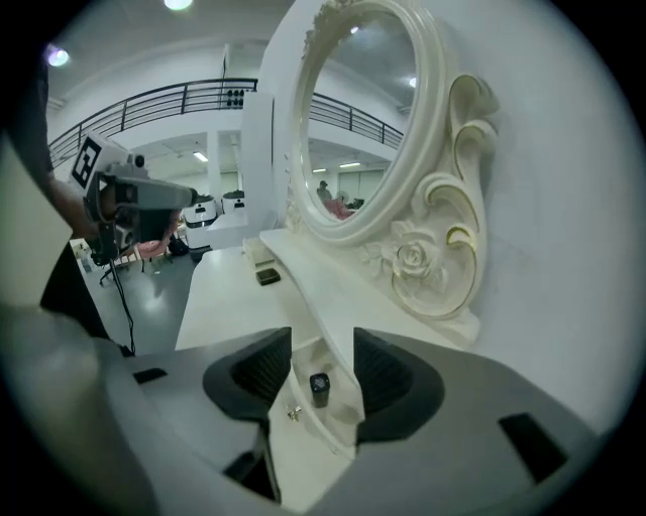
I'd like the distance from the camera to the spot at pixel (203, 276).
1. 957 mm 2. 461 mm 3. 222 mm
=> 2
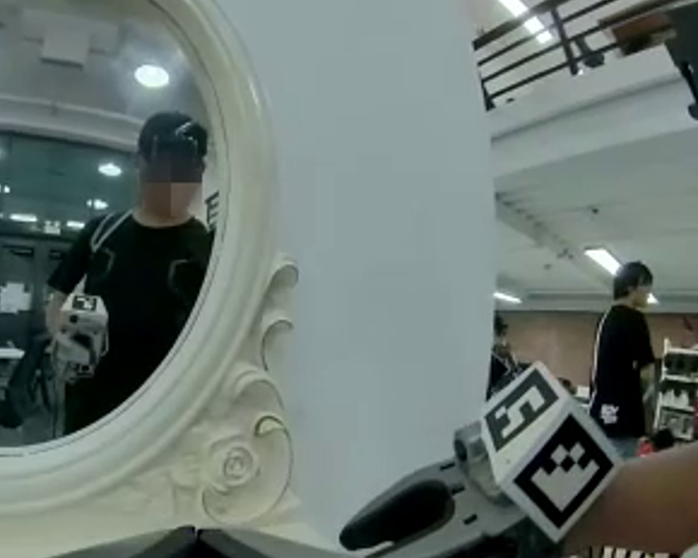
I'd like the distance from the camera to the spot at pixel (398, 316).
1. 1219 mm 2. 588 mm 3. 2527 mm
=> 2
